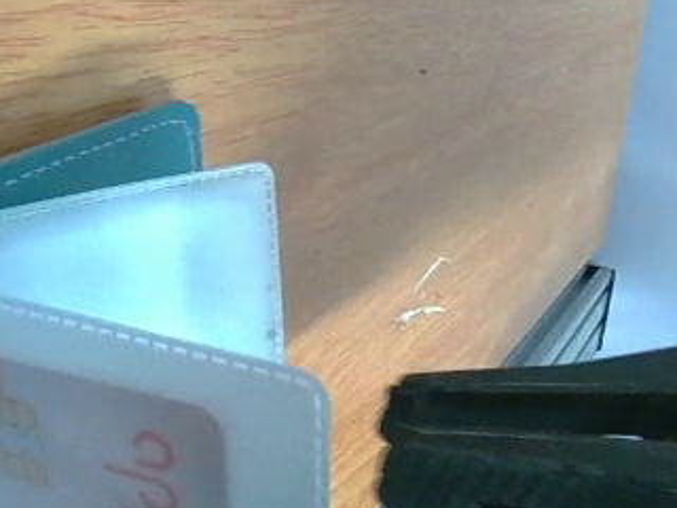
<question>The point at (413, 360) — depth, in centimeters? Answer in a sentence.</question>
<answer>Relative to the camera, the point at (413, 360) sits at a depth of 30.5 centimeters.</answer>
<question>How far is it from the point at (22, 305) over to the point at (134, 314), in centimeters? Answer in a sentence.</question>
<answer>The vector from the point at (22, 305) to the point at (134, 314) has a length of 4.7 centimeters.</answer>
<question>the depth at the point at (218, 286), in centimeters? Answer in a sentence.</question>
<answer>Measured from the camera, the point at (218, 286) is 15.3 centimeters away.</answer>
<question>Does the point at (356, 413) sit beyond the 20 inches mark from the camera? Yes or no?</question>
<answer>no</answer>
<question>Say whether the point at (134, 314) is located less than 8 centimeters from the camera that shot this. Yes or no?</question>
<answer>no</answer>
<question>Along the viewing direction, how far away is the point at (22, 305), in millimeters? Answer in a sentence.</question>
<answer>From the lens, the point at (22, 305) is about 84 millimeters away.</answer>
